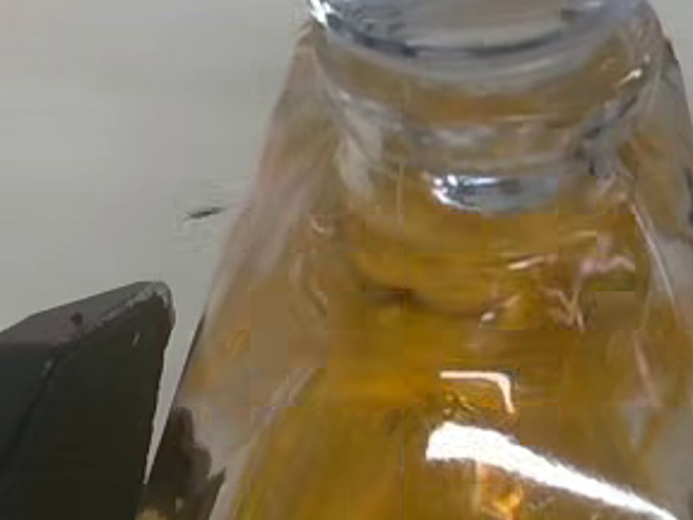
How far is pixel 581,501 from me, looking through this camera?
Options: 3.5 inches | 7.4 inches
-> 3.5 inches
How far is pixel 18,463 from me, looking through this camera?
Options: 2.7 inches | 27.6 inches | 5.8 inches | 12.7 inches
-> 2.7 inches
How far is pixel 147,326 from me, looking through this camera?
Options: 1.3 inches | 3.7 inches | 2.2 inches
-> 3.7 inches
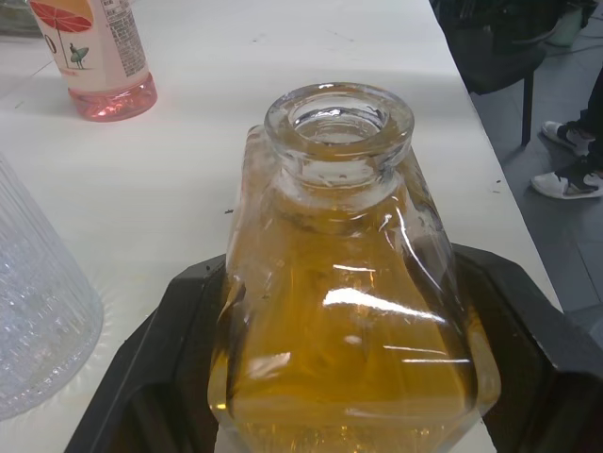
How far is pixel 113,291 from me, looking through this camera?
Options: 10.8 inches | 6.9 inches
-> 6.9 inches
How far is pixel 448,254 from me, looking through this camera?
Options: 3.3 inches | 2.3 inches
-> 3.3 inches
How far is pixel 182,279 from me, looking through this camera?
Options: 3.3 inches | 5.8 inches
-> 3.3 inches
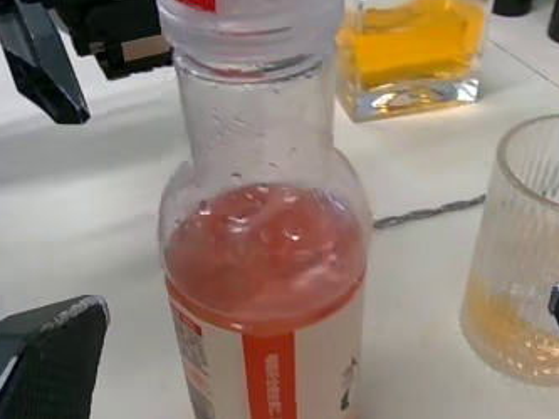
How far is pixel 73,272 from me, looking through this camera?
Options: 4.9 inches | 2.9 inches | 8.0 inches | 13.3 inches
-> 13.3 inches
How far is pixel 475,295 from me, looking through this camera?
Options: 11.3 inches | 17.8 inches
-> 11.3 inches
How far is pixel 331,366 from me, looking through this camera?
Options: 3.5 inches | 16.4 inches | 7.6 inches | 1.6 inches
-> 7.6 inches
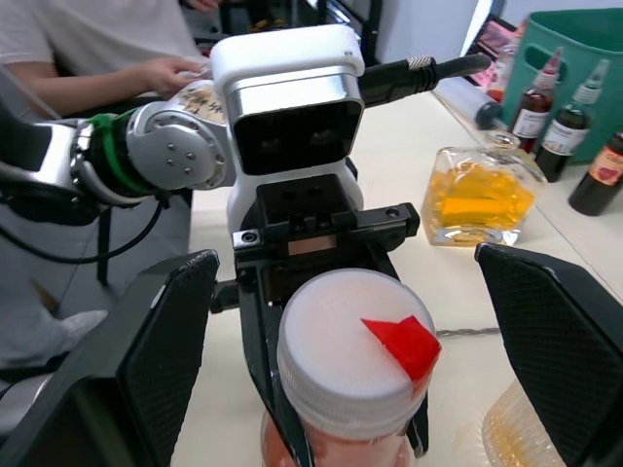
How far is pixel 62,96 from me, looking through this camera?
Options: 60.7 inches | 117.6 inches | 31.3 inches
-> 31.3 inches
How far is pixel 179,390 from me, looking through this camera?
Options: 1.6 inches | 2.9 inches
-> 2.9 inches
How far is pixel 146,40 from me, looking through this camera?
Options: 35.8 inches | 5.1 inches | 18.7 inches | 9.8 inches
-> 35.8 inches
